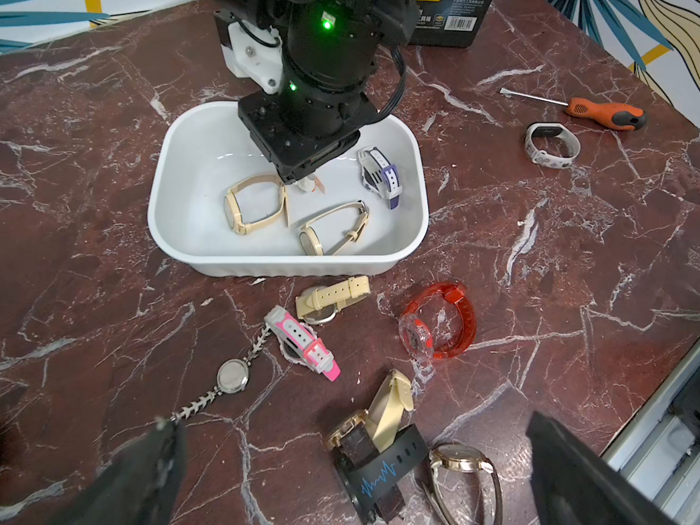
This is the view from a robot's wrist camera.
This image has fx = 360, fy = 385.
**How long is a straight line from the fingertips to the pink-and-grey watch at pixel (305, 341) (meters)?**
Around 0.211 m

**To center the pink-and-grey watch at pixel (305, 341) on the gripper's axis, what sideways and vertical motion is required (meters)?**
Left 0.042 m; down 0.124 m

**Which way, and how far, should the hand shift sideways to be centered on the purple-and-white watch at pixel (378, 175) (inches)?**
Right 1.0 in

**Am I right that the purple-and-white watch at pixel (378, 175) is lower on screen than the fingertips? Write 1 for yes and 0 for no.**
0

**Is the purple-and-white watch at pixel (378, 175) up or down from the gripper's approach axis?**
Down

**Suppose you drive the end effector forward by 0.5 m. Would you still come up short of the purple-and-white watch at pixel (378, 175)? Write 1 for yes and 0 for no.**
0

